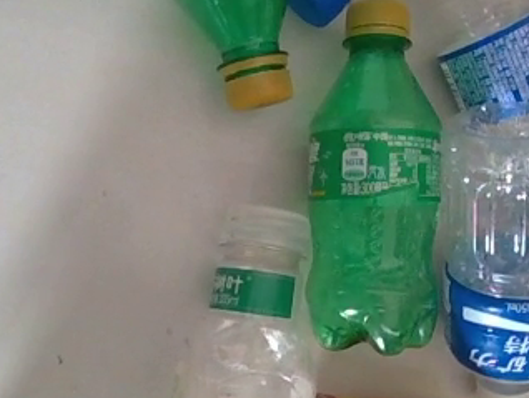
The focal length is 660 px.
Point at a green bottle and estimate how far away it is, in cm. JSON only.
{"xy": [375, 212], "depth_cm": 28.3}
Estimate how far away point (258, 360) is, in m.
0.282
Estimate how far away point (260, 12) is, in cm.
27.7
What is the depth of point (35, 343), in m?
0.295
